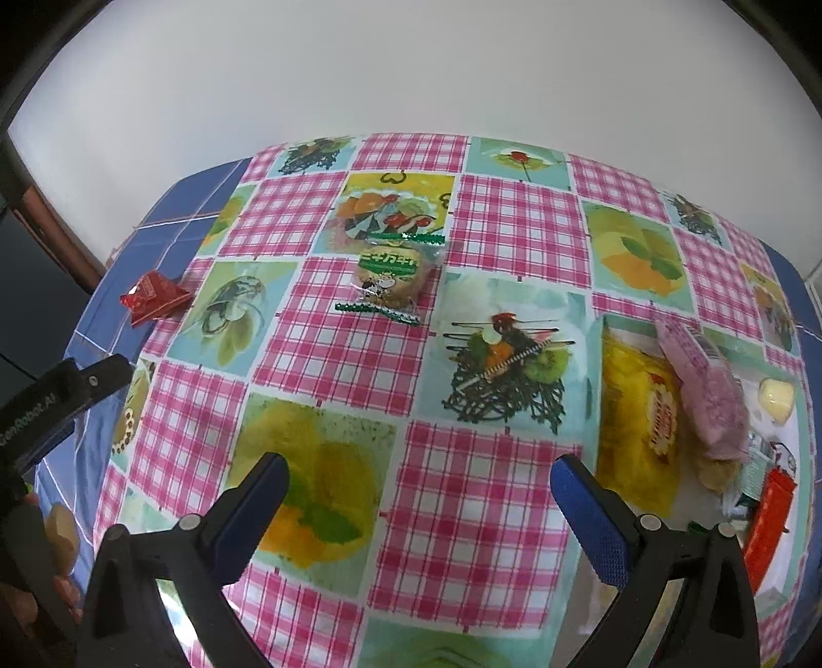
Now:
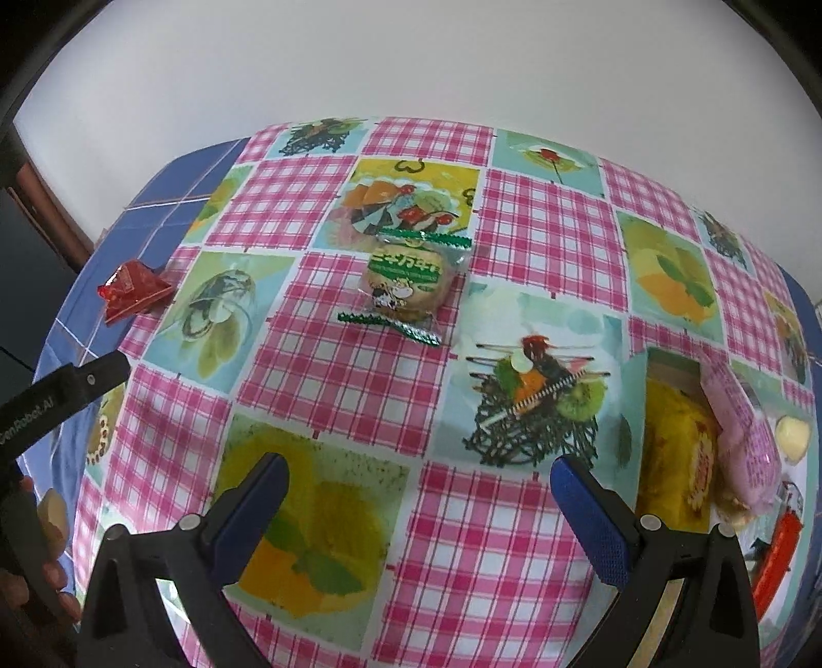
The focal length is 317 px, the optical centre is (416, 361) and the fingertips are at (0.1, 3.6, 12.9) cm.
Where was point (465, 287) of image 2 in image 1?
[441, 277]
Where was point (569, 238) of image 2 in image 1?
[535, 229]
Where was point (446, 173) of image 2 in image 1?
[425, 181]
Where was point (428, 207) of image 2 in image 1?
[410, 213]
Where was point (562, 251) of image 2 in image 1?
[528, 240]
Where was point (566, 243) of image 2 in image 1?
[532, 233]
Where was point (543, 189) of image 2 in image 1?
[512, 188]
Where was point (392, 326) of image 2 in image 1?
[380, 312]
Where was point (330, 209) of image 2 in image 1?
[326, 220]
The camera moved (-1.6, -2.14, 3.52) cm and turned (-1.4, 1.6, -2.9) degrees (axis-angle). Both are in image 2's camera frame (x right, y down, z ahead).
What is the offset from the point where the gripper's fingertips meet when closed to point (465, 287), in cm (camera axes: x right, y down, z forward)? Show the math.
Match in image 1: (441, 277)
Lens distortion: small
With the camera's turn undone = (441, 277) rotated by (1.4, -1.6, 2.9) degrees = (437, 270)
Shift in x = 437 - 465 = -28 px
Pixels from centre = 437 - 416 = 21 px
Depth = (focal length × move right - pixels from centre × move ahead) / shift = (317 × (-1.6) - 21 × 3.52) / (-28) = (-507.2 - 73.92) / (-28) = -581.12 / (-28) = 20.8 cm
Right of the camera ≈ 3.3 cm
Down from the camera ≈ -5.1 cm
Offset = (right, down, depth) - fingertips = (3.3, -5.1, 20.8) - (0.1, 3.6, 12.9) = (3.2, -8.7, 7.9) cm
If I closed now, would that point be between the fingertips? no
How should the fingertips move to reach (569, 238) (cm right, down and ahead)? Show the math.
Match in image 1: (535, 229)
Lens distortion: too large to triangulate
Estimated depth ≈ 21.6 cm
Right of the camera ≈ 12.1 cm
Down from the camera ≈ -9.8 cm
Offset = (right, down, depth) - fingertips = (12.1, -9.8, 21.6) - (0.1, 3.6, 12.9) = (12.0, -13.4, 8.7) cm
If I closed now, would that point be between the fingertips? no
